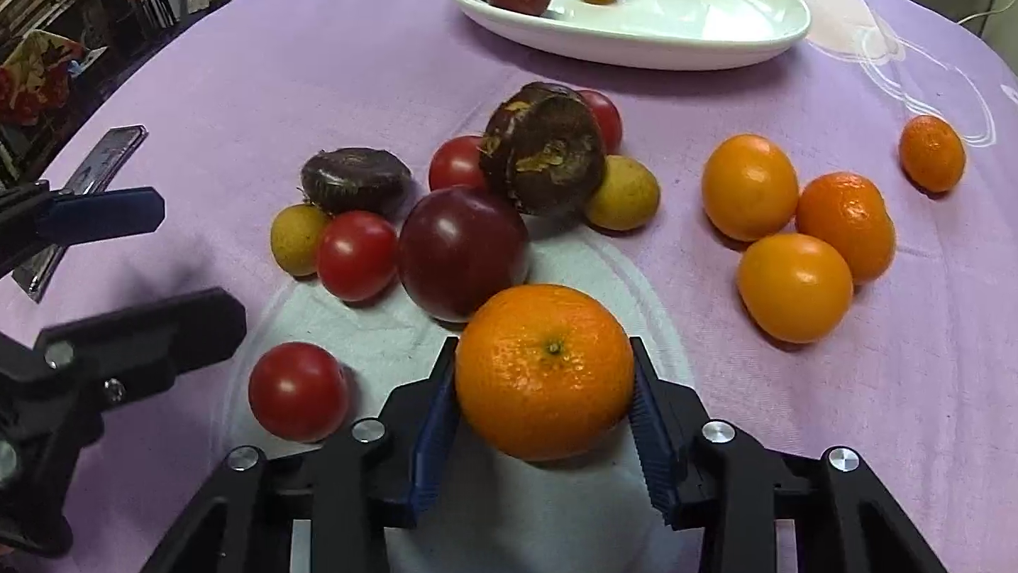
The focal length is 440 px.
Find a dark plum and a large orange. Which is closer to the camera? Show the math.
Dark plum: at (462, 253), depth ≈ 11.5 cm
Large orange: at (545, 368), depth ≈ 9.1 cm
Comparison: 9.1 < 11.5
Closer: large orange
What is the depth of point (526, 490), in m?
0.104
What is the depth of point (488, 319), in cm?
10.1
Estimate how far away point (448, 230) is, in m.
0.116
